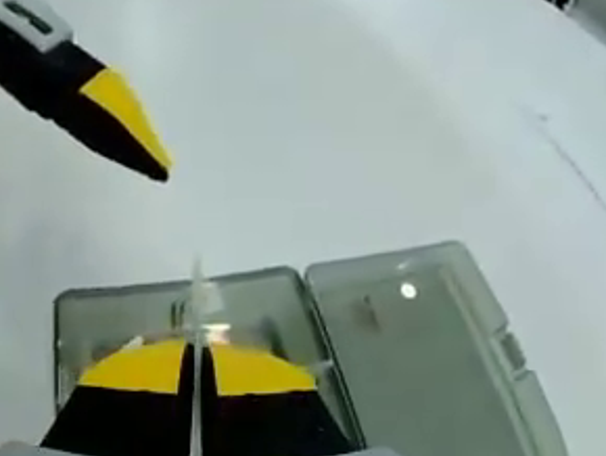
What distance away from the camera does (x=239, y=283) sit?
209 mm

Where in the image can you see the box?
(76, 327)

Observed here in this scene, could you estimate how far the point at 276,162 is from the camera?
33.3 centimetres

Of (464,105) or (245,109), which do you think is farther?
(464,105)

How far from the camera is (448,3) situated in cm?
69.7

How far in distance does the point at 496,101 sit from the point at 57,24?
0.48m

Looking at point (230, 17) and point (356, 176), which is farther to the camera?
point (230, 17)

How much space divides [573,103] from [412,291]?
0.48 meters

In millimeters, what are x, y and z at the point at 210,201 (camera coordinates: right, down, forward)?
(-63, -17, 294)

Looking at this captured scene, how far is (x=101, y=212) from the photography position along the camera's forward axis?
0.27 m

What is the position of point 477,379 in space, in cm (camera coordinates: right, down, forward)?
(9.9, 8.5, 22.3)

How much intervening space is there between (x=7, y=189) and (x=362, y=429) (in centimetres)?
26.8

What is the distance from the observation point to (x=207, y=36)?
44.1cm

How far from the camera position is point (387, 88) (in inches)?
17.30

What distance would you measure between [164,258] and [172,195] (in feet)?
0.17

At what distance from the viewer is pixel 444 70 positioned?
500 mm

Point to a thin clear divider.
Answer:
(201, 289)

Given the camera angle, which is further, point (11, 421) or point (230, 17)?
point (230, 17)

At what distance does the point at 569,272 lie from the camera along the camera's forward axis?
0.32m
